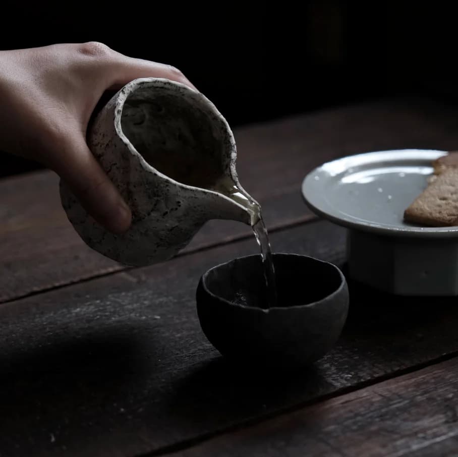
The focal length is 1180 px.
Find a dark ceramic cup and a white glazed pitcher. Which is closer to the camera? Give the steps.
Dark ceramic cup: at (281, 323), depth: about 58.7 cm
White glazed pitcher: at (161, 171), depth: about 70.1 cm
Compare the depths: 58.7 < 70.1
Answer: dark ceramic cup
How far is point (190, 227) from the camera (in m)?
0.638
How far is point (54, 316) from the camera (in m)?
0.706
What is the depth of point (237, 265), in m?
0.655
